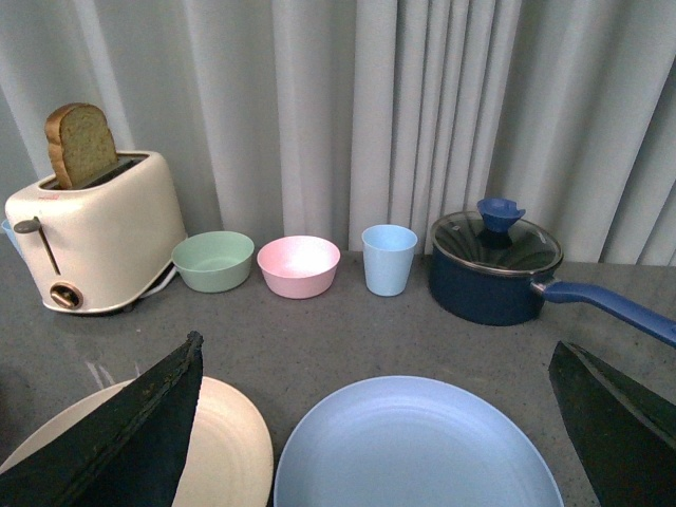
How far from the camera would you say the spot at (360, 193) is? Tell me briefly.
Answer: Approximately 639 millimetres.
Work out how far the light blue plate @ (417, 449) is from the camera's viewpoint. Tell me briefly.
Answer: Around 379 millimetres.
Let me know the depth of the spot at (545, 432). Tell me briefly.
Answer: Around 398 millimetres.
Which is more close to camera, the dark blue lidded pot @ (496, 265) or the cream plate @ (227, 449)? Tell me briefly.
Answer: the cream plate
